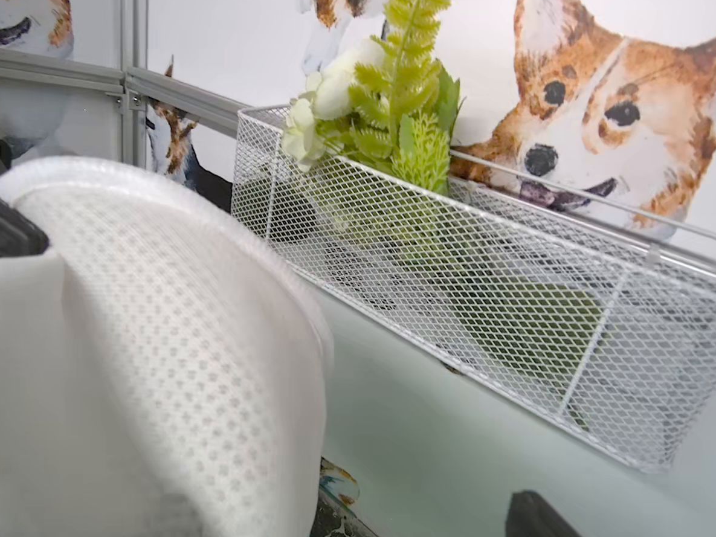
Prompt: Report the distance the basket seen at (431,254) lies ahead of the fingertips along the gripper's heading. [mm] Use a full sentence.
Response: To be level with the basket seen at (431,254), the gripper must still advance 216 millimeters.

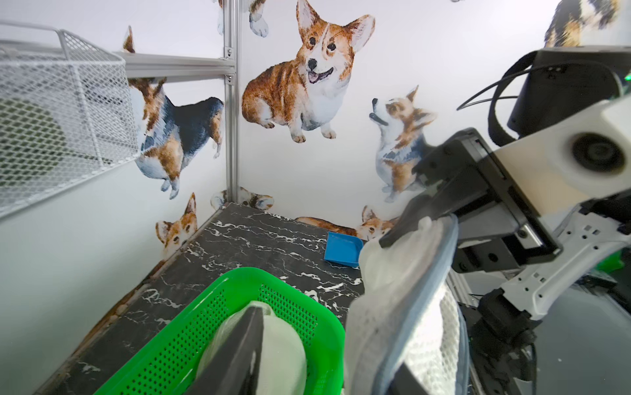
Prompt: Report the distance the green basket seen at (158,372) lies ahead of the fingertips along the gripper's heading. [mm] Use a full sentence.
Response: To be level with the green basket seen at (158,372), the gripper must still advance 116 millimeters.

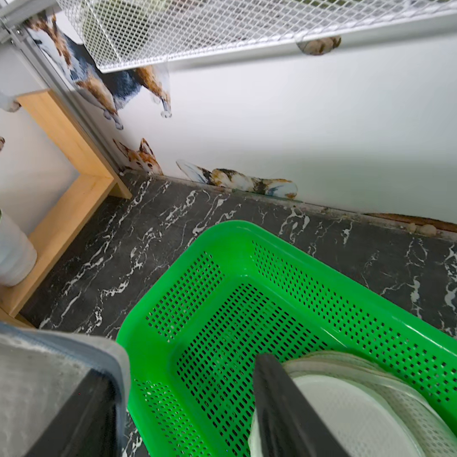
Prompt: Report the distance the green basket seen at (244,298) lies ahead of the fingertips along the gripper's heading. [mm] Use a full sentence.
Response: To be level with the green basket seen at (244,298), the gripper must still advance 284 millimeters.

